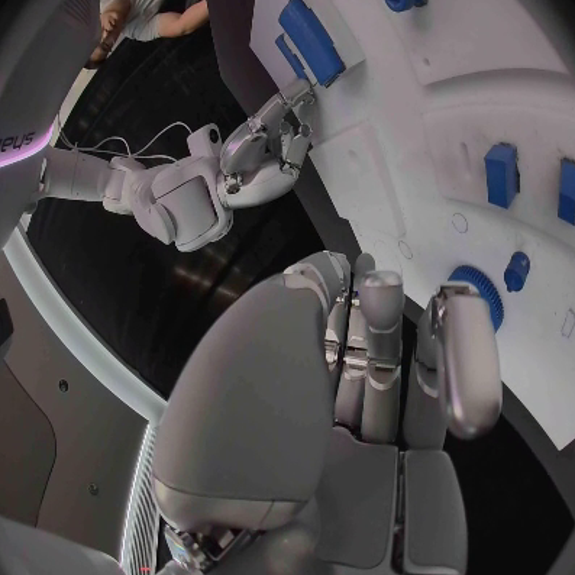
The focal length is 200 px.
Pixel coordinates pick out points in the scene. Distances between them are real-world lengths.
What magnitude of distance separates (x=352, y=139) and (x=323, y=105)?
5.9 cm

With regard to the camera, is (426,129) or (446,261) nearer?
(426,129)

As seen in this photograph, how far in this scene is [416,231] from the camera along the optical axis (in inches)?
7.31

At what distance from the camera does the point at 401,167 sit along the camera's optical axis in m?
0.155

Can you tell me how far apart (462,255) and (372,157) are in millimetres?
112

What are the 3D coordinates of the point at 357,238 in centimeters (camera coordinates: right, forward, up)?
(13.1, 36.1, 7.7)

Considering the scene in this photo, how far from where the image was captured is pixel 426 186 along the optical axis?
0.139 meters

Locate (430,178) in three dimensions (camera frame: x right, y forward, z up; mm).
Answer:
(116, 129, 75)

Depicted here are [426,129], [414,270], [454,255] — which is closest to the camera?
[426,129]

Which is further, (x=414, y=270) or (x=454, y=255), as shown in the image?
(x=414, y=270)

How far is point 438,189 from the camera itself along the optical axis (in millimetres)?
122

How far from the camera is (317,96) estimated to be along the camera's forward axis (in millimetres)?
194

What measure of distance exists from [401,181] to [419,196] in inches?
0.83

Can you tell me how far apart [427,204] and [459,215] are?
0.034 metres

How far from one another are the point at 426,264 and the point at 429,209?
2.67 inches

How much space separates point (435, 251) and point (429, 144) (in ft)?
0.328

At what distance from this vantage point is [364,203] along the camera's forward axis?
235 millimetres

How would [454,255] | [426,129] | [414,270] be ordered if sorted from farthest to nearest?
[414,270]
[454,255]
[426,129]

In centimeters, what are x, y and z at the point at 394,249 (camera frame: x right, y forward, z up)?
(14.9, 25.3, 4.5)

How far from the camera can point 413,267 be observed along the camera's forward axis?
0.230 metres

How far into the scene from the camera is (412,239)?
20.2cm

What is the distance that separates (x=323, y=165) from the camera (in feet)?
0.896

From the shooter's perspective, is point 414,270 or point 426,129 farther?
point 414,270
